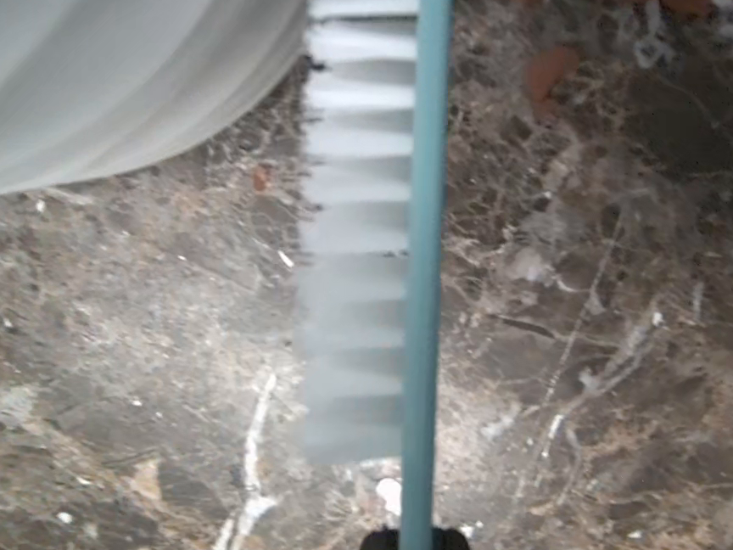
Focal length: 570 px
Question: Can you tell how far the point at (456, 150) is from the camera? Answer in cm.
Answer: It's about 17.3 cm away.

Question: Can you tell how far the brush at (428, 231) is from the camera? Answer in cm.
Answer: It's about 7.2 cm away.

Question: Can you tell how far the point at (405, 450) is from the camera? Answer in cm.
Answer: It's about 7.5 cm away.

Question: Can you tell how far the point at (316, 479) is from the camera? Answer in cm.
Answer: It's about 20.5 cm away.

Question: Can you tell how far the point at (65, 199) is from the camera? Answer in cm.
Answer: It's about 19.5 cm away.

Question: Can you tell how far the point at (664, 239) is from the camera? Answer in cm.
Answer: It's about 17.0 cm away.

